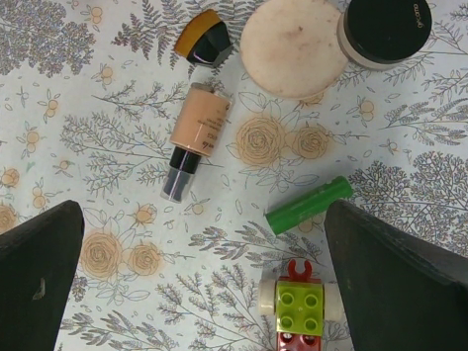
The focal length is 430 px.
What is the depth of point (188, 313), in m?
0.358
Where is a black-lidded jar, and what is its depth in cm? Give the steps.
Location: (384, 22)
Edge pixels: (348, 40), (425, 2)
Span in pixels = √((425 - 348)² + (40 - 2)²) = 86 px
Real span ≈ 6.4 cm
Distance from the camera = focal length × real span / span in pixels = 430 × 6.4 / 86 = 32.0 cm
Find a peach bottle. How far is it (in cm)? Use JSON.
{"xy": [196, 132], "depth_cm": 33.3}
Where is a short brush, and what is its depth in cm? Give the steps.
Location: (205, 37)
Edge pixels: (191, 62), (221, 19)
Span in pixels = √((221 - 191)² + (62 - 19)²) = 52 px
Real span ≈ 4.3 cm
Distance from the camera = focal length × real span / span in pixels = 430 × 4.3 / 52 = 35.6 cm
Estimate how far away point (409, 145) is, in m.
0.332
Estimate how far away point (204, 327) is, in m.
0.355
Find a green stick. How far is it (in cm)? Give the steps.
Location: (309, 206)
Edge pixels: (269, 225), (350, 184)
Span in pixels = √((350 - 269)² + (225 - 184)²) = 91 px
Real span ≈ 6.9 cm
Distance from the camera = focal length × real span / span in pixels = 430 × 6.9 / 91 = 32.6 cm
